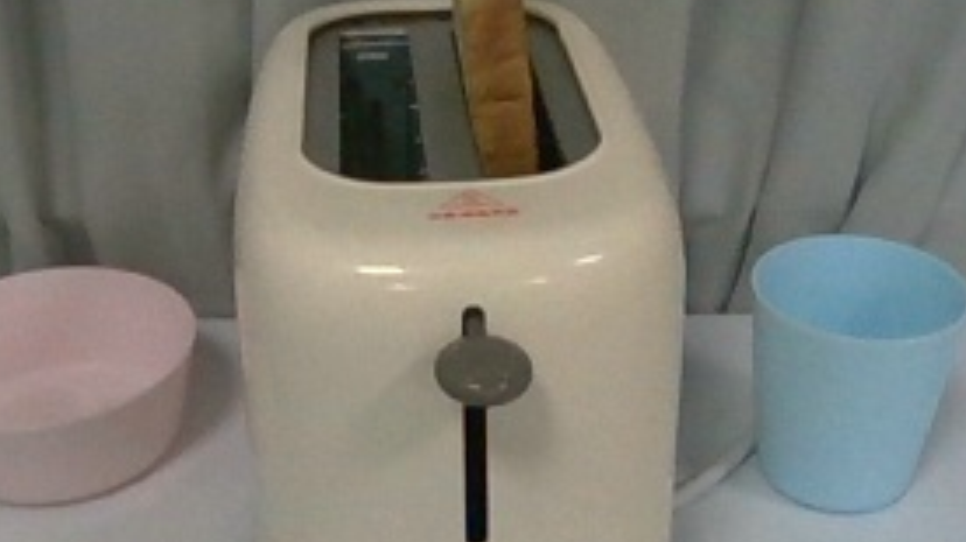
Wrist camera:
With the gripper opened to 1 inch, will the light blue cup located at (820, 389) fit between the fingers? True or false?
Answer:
false
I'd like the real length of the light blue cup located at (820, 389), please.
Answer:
4.0 inches
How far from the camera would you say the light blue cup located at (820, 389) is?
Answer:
18.9 inches
